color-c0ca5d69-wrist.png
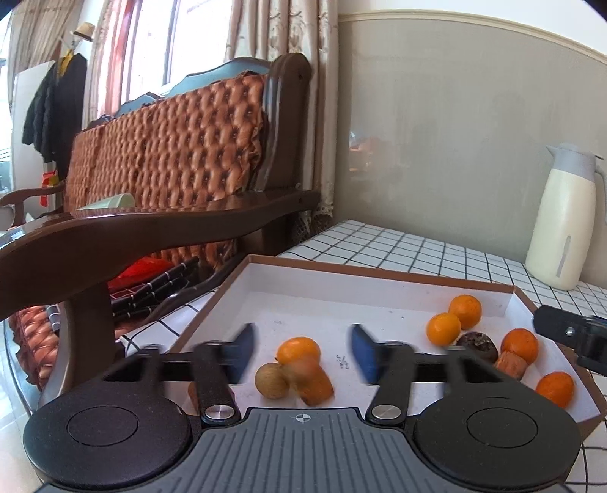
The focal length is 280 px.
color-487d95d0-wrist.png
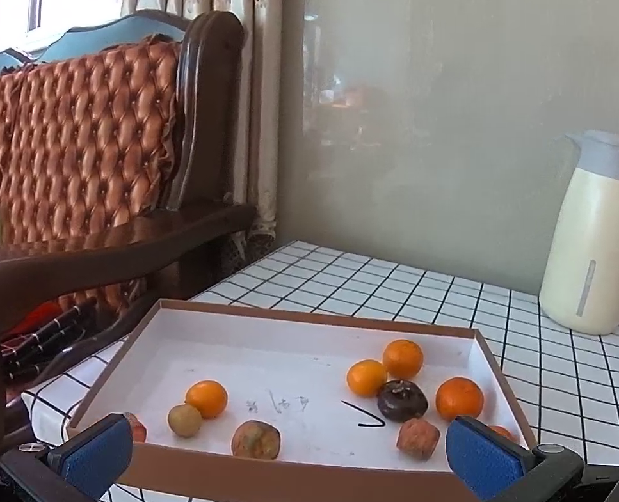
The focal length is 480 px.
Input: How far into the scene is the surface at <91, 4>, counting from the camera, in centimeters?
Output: 113.8 cm or so.
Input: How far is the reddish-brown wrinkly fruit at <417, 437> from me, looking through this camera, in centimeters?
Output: The camera is 33.1 cm from the reddish-brown wrinkly fruit at <417, 437>.
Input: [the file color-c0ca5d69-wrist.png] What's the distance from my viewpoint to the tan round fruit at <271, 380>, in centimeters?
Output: The camera is 18.2 cm from the tan round fruit at <271, 380>.
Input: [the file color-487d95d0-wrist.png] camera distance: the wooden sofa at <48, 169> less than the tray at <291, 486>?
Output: Nope.
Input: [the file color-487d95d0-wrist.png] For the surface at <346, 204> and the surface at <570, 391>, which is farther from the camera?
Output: It's the surface at <346, 204>.
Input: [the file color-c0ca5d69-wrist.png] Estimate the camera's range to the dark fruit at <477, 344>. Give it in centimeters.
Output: Roughly 20.8 cm.
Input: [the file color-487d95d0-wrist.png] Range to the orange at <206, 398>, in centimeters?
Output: That's 36.1 cm.
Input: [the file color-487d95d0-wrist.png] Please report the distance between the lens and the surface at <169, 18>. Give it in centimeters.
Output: Approximately 77.3 cm.
